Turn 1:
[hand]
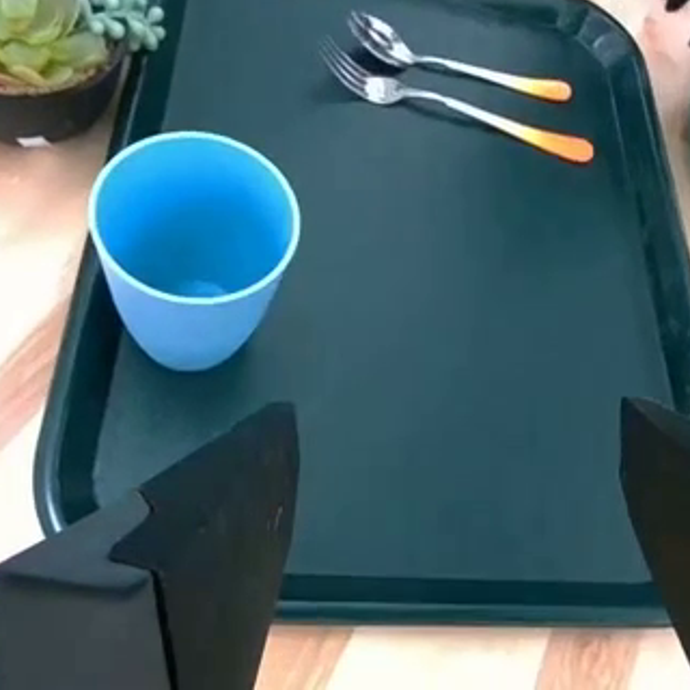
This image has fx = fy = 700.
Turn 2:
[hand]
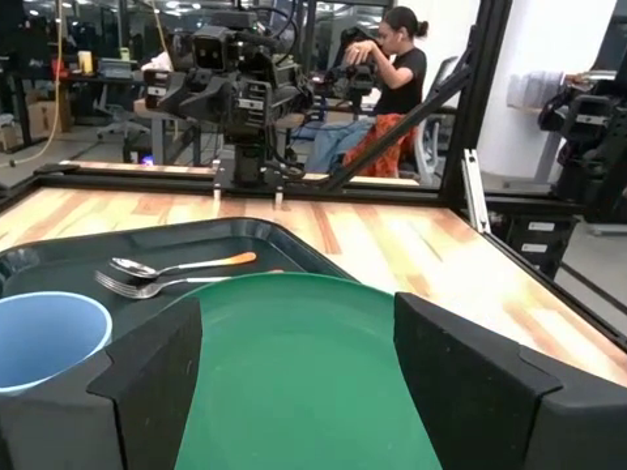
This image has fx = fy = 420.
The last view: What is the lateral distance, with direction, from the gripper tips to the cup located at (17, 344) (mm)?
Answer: Lining my fingers up with the cup located at (17, 344) takes a sideways move of 142 mm to the left.
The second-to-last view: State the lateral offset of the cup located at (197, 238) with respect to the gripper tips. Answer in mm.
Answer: The off-center distance of the cup located at (197, 238) from the gripper centerline is 105 mm to the left.
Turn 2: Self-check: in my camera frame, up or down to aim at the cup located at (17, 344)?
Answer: Seen from the hand camera, aiming at the cup located at (17, 344) calls for a shift down.
